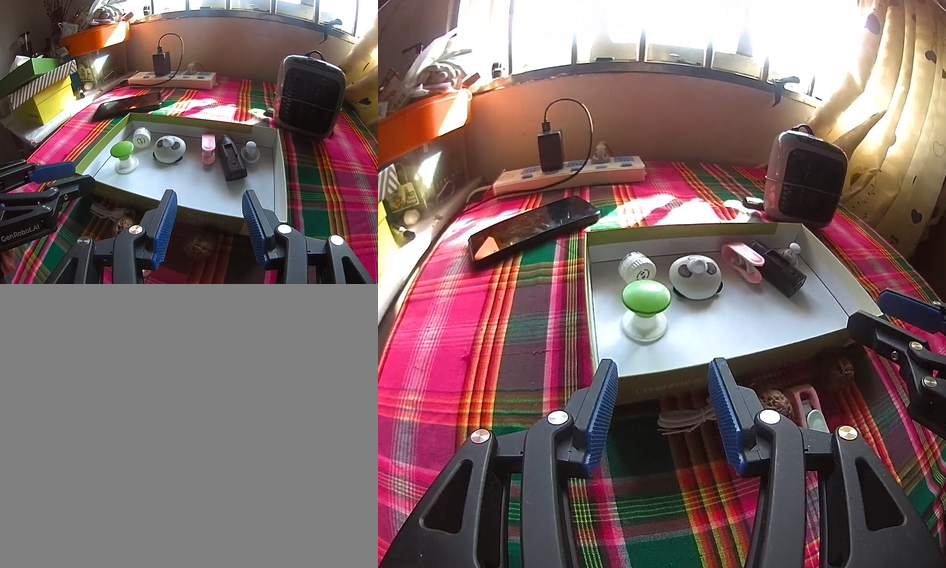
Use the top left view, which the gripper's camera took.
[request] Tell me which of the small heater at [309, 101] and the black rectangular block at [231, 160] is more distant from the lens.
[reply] The small heater is further away.
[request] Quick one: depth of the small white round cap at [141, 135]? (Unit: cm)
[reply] About 25.4 centimeters from the camera.
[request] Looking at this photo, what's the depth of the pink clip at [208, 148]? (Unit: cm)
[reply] Maybe 22.9 centimeters.
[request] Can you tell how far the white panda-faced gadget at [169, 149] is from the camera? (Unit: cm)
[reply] 24.2 centimeters, roughly.
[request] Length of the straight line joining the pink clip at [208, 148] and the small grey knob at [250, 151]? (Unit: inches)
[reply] That's roughly 2.1 inches.
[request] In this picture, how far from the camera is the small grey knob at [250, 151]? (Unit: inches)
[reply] 9.0 inches, roughly.
